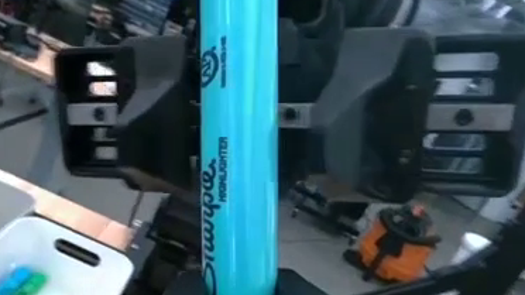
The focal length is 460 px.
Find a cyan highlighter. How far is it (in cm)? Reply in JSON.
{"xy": [237, 168], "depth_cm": 9.1}
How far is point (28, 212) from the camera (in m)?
0.540
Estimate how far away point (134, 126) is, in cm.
11.6
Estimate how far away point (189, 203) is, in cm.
56.6
